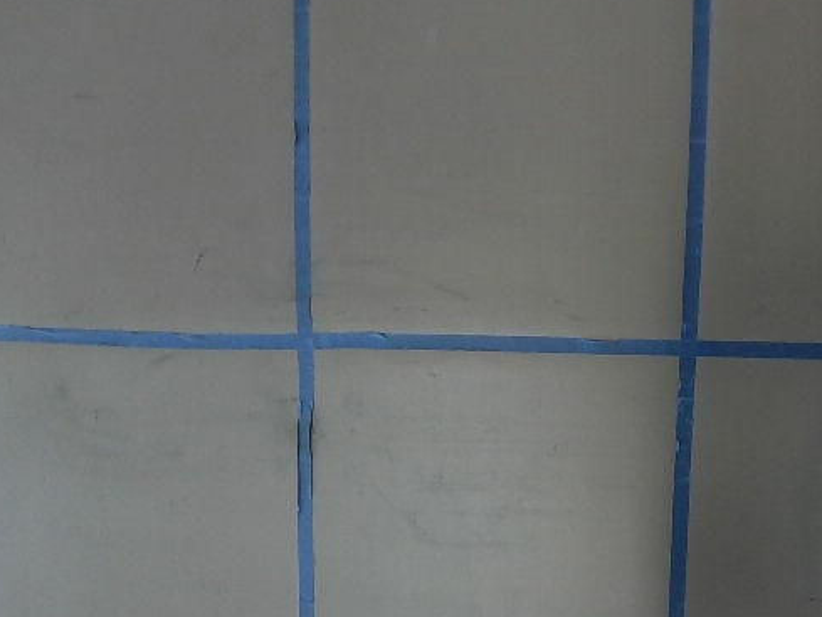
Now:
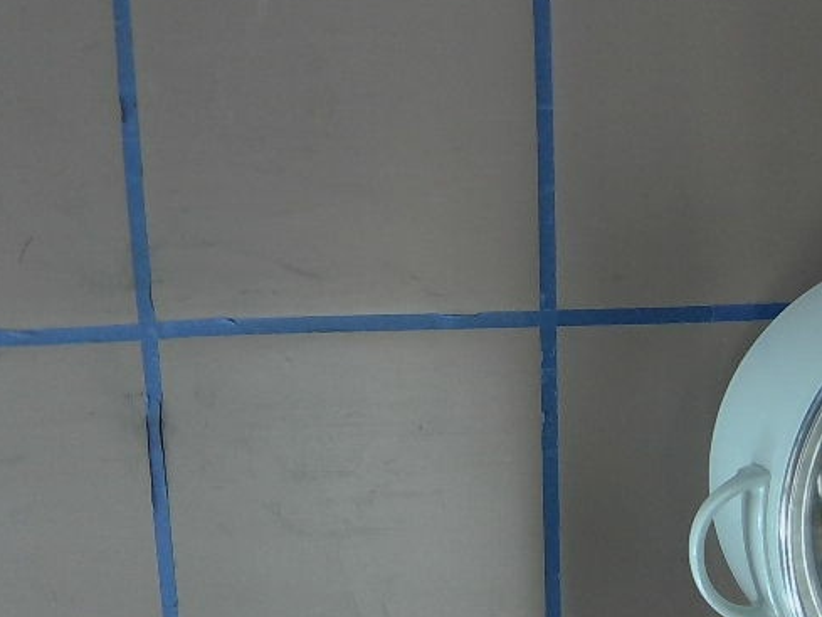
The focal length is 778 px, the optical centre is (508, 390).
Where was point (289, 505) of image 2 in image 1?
[424, 514]
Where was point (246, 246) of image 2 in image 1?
[401, 265]
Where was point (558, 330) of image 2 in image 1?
[698, 360]
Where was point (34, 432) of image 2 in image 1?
[196, 429]
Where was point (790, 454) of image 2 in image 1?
out of view
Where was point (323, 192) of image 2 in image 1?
[477, 217]
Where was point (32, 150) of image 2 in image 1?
[213, 169]
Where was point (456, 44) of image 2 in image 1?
[614, 79]
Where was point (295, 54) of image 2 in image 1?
[458, 86]
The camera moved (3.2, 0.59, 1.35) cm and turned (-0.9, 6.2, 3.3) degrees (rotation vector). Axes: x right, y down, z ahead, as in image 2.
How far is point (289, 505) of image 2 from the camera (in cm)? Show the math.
Same point in image 1: (424, 514)
Lens distortion: small
With the camera's turn undone = (424, 514) rotated by (0.9, -6.2, -3.3) degrees = (345, 511)
Shift in x = 345 − 289 = 56 px
Pixels from centre = 345 − 508 = -163 px
Depth = (focal length × move right − pixels from centre × move ahead) ÷ shift = (778 × 3.2 − (-163) × 1.35) ÷ 56 = (2489.6 − (-220.05)) ÷ 56 = 2709.65 ÷ 56 = 48.4 cm
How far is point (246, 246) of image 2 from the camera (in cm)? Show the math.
Same point in image 1: (401, 265)
Lens distortion: small
With the camera's turn undone = (401, 265) rotated by (0.9, -6.2, -3.3) degrees = (306, 259)
Shift in x = 306 − 246 = 60 px
Pixels from centre = 306 − 508 = -202 px
Depth = (focal length × move right − pixels from centre × move ahead) ÷ shift = (778 × 3.2 − (-202) × 1.35) ÷ 60 = (2489.6 − (-272.7)) ÷ 60 = 2762.3 ÷ 60 = 46.0 cm
